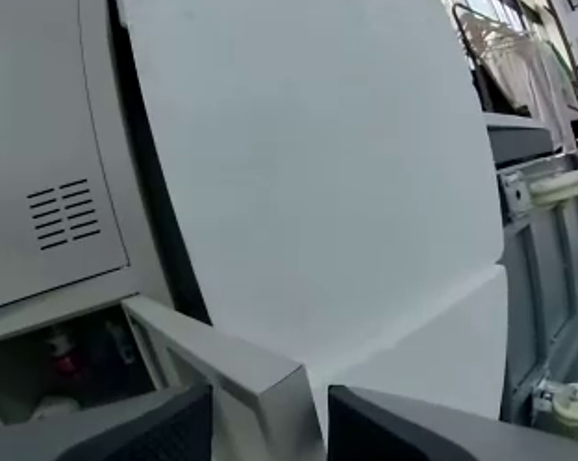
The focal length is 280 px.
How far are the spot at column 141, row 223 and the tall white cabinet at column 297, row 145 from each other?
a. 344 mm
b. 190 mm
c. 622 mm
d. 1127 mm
b
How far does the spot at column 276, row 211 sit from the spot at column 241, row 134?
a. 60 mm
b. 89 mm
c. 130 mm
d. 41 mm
b
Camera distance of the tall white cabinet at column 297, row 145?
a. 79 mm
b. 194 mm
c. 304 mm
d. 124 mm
c
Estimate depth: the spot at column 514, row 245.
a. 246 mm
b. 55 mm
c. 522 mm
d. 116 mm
c
